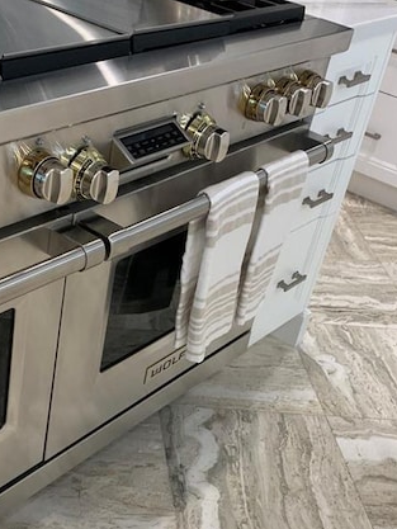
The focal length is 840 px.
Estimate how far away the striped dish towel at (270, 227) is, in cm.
167.7
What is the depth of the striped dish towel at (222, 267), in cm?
155.5
